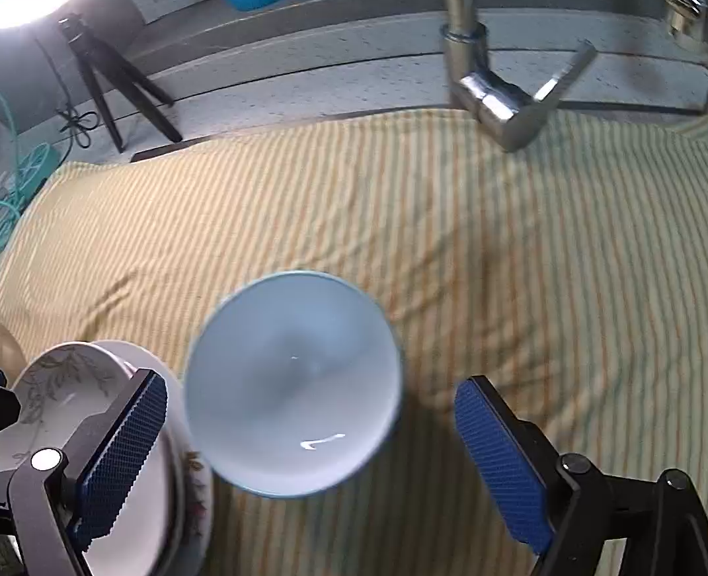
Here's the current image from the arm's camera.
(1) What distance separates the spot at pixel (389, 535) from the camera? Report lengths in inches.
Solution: 7.4 inches
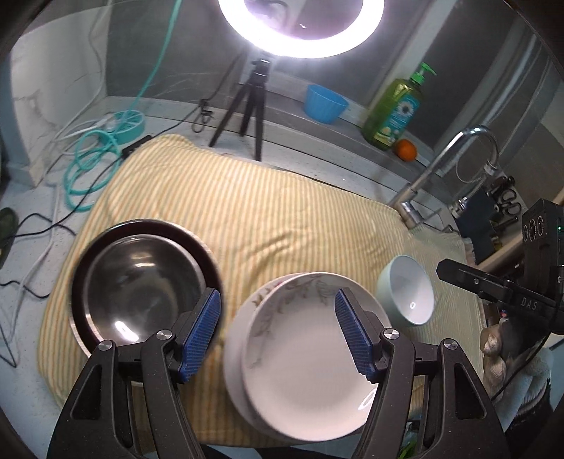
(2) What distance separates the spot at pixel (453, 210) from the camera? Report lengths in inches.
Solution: 17.2 inches
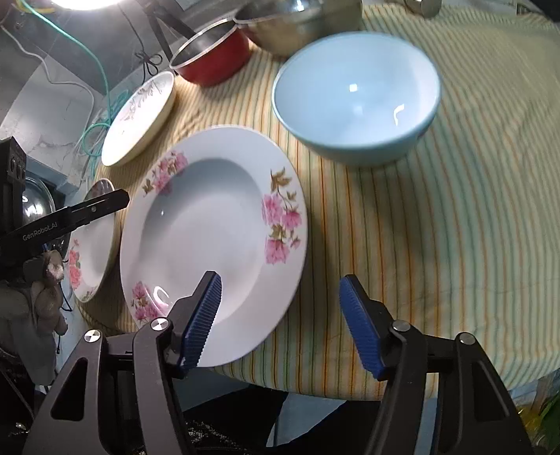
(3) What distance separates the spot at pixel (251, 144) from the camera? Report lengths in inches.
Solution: 7.4 inches
